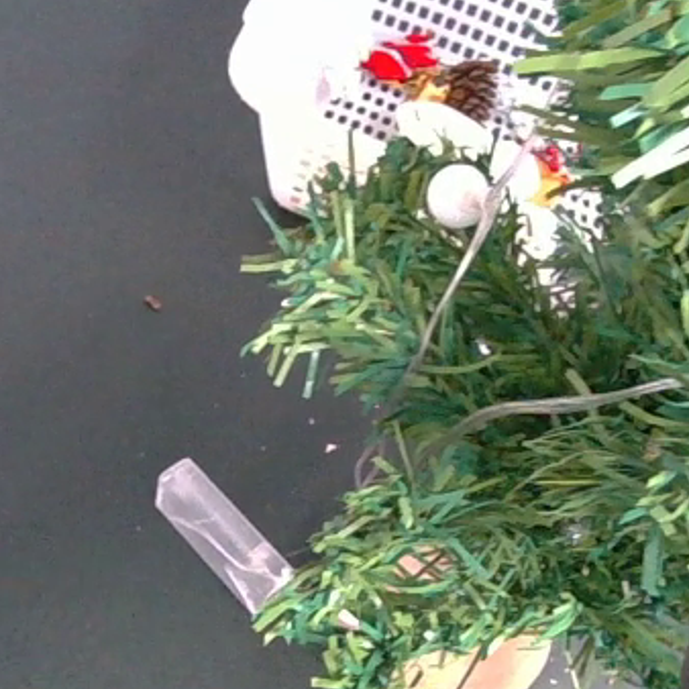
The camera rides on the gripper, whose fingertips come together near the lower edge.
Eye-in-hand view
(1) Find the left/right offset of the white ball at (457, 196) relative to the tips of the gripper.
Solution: right: 3.5 centimeters
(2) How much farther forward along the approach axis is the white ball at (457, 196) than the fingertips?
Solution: ~13.0 centimeters
